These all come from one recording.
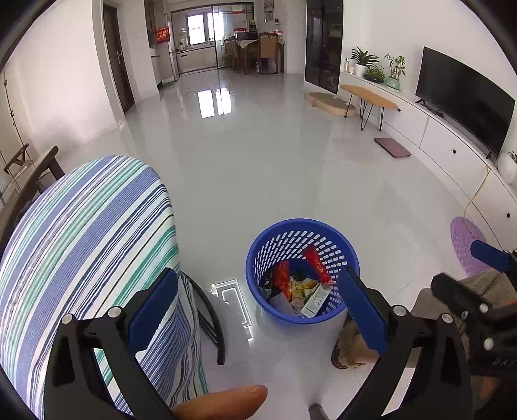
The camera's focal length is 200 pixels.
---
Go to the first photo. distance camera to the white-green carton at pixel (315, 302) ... 0.465 m
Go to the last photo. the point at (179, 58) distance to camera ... 3.584 m
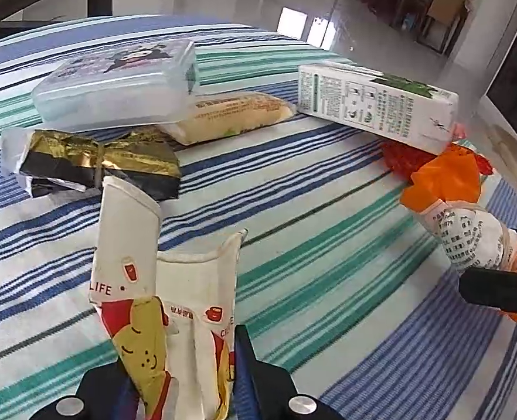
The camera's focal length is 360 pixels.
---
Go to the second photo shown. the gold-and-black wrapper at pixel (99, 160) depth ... 0.149 m
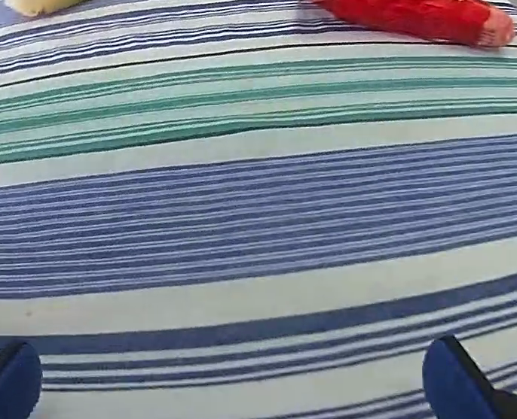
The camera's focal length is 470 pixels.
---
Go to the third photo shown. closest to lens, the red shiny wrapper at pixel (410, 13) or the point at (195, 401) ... the point at (195, 401)
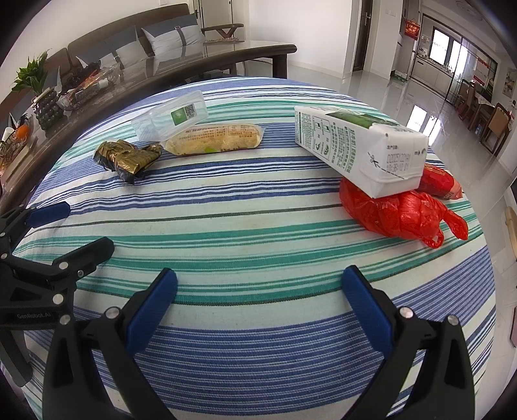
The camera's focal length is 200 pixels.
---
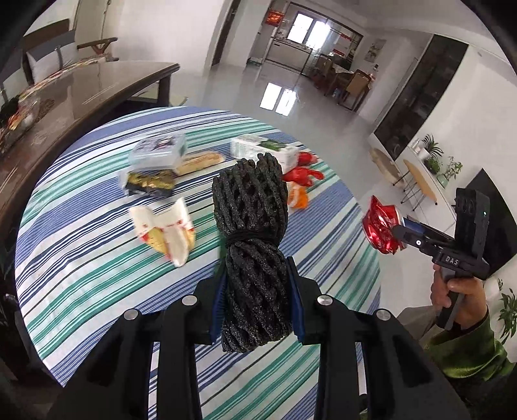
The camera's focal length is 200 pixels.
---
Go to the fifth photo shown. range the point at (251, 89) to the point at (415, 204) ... 2.321 m
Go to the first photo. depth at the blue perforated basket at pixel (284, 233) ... 0.491 m
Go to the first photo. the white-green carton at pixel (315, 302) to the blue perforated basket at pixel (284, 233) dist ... 0.202 m
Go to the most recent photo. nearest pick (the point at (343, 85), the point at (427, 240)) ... the point at (427, 240)
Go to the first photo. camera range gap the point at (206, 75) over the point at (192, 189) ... 2.488 m
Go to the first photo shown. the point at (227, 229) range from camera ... 0.785 m
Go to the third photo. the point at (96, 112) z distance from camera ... 0.190 m
